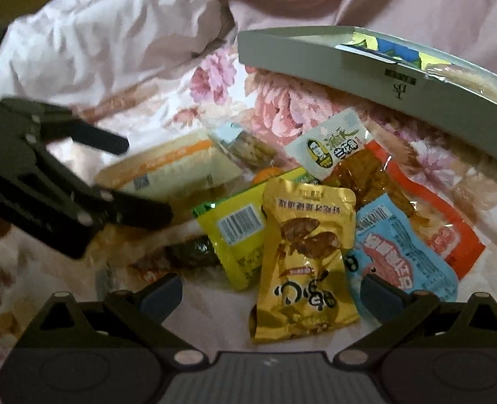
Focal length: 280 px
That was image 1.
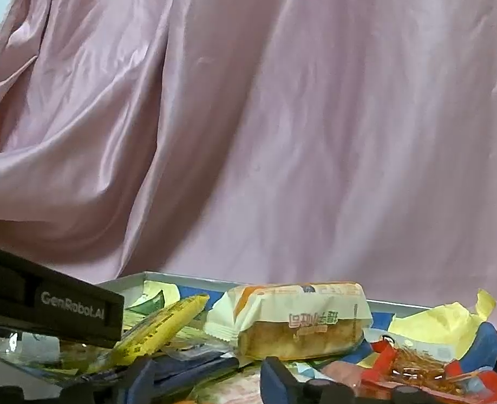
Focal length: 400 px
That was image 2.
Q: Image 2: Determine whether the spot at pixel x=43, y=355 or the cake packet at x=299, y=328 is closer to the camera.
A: spot at pixel x=43, y=355
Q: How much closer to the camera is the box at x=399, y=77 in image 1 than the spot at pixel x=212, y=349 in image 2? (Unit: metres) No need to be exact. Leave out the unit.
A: 0.10
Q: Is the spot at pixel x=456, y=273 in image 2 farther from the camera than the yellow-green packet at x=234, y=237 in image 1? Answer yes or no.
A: Yes
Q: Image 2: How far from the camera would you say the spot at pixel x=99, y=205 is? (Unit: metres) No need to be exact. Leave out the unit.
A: 0.43
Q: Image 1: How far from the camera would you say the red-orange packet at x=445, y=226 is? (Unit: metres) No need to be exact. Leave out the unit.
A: 0.17
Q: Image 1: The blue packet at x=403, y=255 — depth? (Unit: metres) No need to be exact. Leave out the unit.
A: 0.15
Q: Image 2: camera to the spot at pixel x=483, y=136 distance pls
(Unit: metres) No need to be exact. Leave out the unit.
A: 0.39
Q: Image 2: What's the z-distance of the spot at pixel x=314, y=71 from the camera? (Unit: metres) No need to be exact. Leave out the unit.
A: 0.50
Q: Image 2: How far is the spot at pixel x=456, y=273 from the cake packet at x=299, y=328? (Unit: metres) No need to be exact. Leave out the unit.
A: 0.27
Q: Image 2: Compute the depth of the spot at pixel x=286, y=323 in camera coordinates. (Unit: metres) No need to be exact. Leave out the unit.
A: 0.26
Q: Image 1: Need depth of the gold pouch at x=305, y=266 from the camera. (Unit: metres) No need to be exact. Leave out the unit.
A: 0.16
